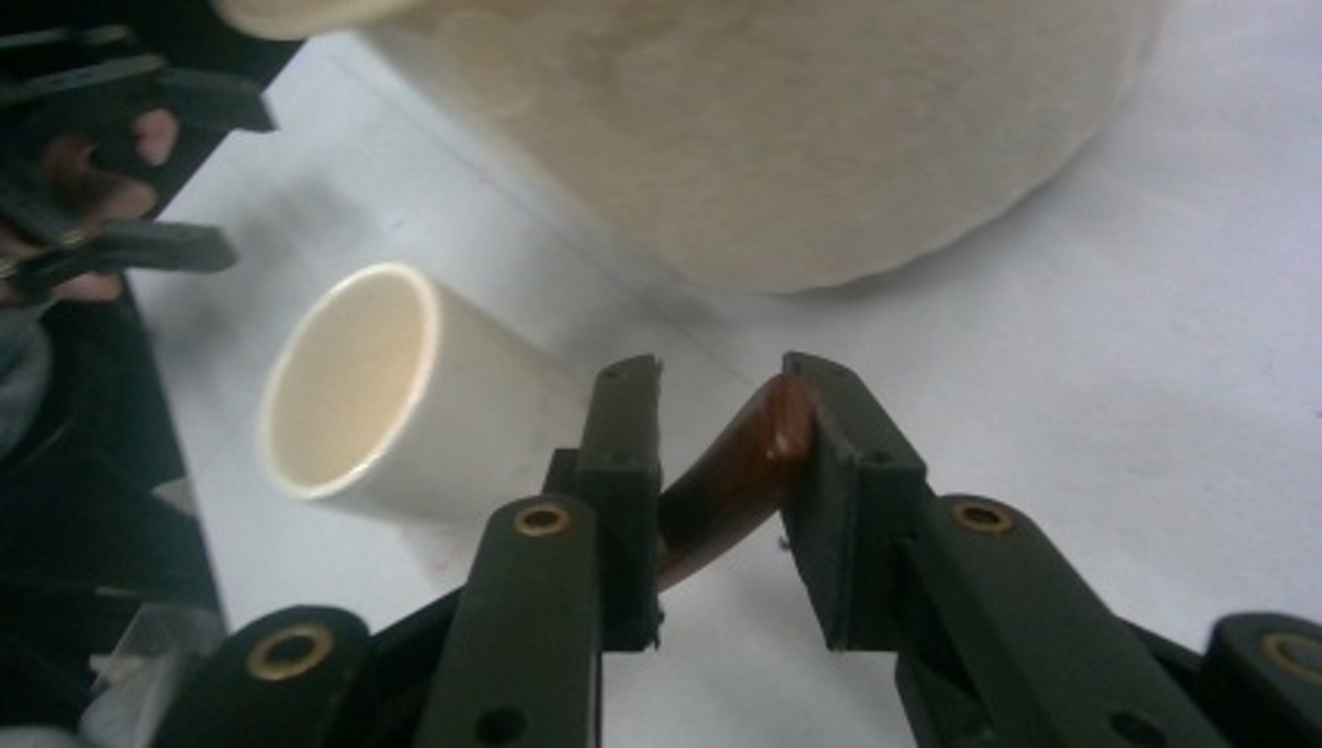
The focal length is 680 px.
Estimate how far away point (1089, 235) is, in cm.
15.7
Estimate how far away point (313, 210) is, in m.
0.36
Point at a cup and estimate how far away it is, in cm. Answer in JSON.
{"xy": [419, 412], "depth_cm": 14.9}
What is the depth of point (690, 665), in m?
0.17
